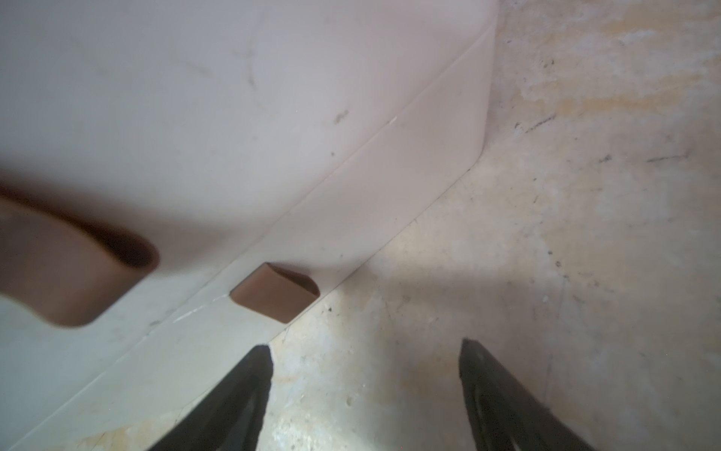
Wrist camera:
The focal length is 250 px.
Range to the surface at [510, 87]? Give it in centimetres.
15.8
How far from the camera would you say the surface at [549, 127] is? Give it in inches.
5.6
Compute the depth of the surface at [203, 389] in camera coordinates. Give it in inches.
6.1
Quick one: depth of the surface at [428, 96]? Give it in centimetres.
8.3
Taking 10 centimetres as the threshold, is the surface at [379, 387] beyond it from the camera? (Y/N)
Y
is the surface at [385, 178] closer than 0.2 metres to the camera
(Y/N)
Y
